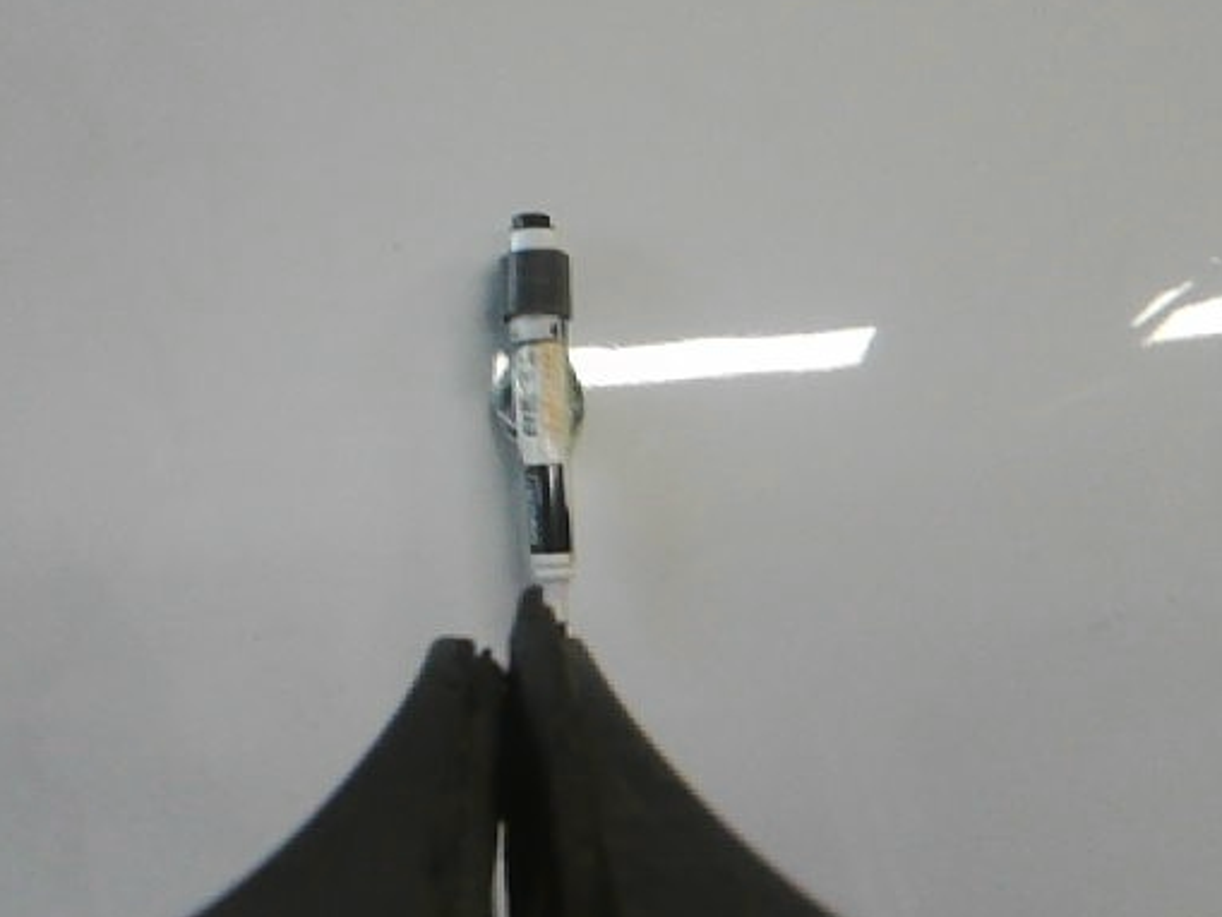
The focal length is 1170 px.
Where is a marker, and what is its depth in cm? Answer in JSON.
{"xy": [536, 392], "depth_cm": 37.8}
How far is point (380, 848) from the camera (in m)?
0.081
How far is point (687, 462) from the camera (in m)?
0.403
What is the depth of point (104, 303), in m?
0.390
